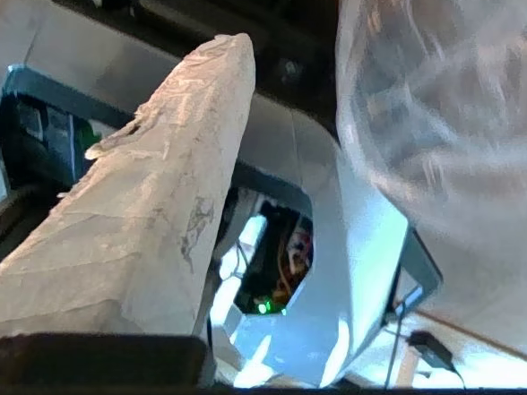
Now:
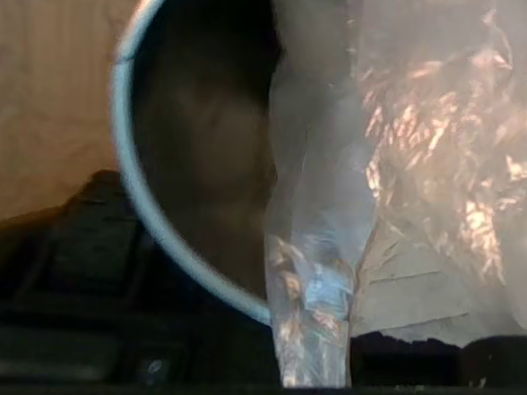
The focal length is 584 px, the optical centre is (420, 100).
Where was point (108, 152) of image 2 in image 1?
out of view
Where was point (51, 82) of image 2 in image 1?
out of view
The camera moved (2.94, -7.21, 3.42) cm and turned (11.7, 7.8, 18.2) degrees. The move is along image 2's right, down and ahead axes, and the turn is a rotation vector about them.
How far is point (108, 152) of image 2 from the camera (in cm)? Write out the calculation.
Match in image 1: out of view, so can't triangulate
Depth by eye ≈ 51.5 cm
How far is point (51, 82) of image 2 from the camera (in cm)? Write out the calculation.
Match in image 1: out of view, so can't triangulate
Depth by eye ≈ 48.2 cm
